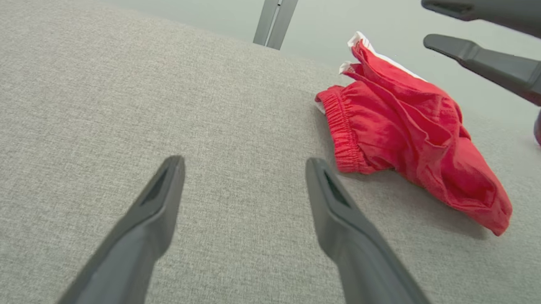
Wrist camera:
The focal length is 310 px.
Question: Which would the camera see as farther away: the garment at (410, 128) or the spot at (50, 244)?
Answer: the garment at (410, 128)

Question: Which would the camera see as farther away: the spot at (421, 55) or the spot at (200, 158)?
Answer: the spot at (421, 55)

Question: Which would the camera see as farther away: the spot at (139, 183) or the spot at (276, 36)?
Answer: the spot at (276, 36)

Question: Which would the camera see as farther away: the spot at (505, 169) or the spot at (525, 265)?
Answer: the spot at (505, 169)

